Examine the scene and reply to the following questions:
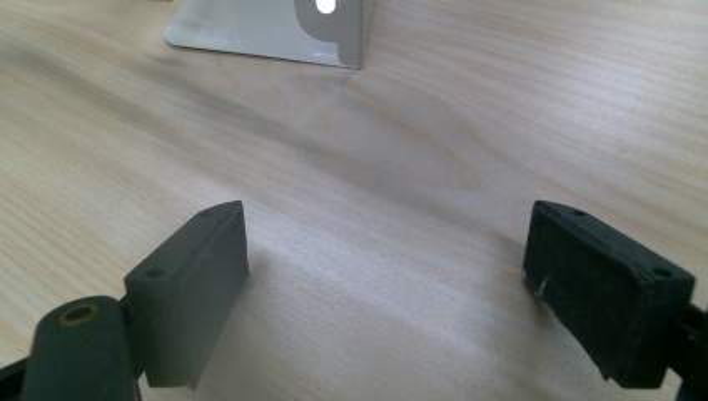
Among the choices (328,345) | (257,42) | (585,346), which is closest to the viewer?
(585,346)

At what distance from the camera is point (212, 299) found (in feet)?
0.24

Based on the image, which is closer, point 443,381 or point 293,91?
point 443,381

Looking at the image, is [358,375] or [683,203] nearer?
[358,375]

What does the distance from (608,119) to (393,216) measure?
0.09 metres

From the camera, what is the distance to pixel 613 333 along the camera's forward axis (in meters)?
0.07

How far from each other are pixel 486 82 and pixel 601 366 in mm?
105

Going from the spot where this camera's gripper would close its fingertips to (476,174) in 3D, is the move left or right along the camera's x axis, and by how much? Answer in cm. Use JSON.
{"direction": "right", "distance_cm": 3.2}

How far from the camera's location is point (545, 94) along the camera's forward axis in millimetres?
136

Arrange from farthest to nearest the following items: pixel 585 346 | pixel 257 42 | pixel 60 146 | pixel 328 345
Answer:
pixel 257 42 → pixel 60 146 → pixel 328 345 → pixel 585 346

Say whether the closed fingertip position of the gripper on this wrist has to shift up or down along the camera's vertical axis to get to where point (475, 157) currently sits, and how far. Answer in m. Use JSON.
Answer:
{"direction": "up", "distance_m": 0.021}

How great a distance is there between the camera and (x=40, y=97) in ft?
0.45

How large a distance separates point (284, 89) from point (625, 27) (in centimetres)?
14.7

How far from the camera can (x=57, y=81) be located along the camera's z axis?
0.14 metres

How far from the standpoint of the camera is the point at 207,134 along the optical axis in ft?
0.42

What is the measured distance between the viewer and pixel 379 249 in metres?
0.11

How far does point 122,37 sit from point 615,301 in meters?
0.19

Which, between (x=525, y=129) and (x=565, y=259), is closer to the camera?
(x=565, y=259)

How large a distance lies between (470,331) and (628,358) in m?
0.04

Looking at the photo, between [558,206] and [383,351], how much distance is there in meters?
0.06

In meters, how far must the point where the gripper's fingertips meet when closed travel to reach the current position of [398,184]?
0.01

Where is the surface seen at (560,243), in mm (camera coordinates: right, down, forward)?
(44, 9, 77)

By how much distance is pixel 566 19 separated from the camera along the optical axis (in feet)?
0.52

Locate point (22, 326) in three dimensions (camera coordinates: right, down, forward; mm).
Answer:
(-88, 34, 96)

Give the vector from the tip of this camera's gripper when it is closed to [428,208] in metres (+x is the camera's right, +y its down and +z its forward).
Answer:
(0.014, -0.004, 0.001)

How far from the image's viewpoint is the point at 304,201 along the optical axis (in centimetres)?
11.4

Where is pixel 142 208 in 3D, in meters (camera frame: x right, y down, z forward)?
(-0.066, 0.003, 0.113)
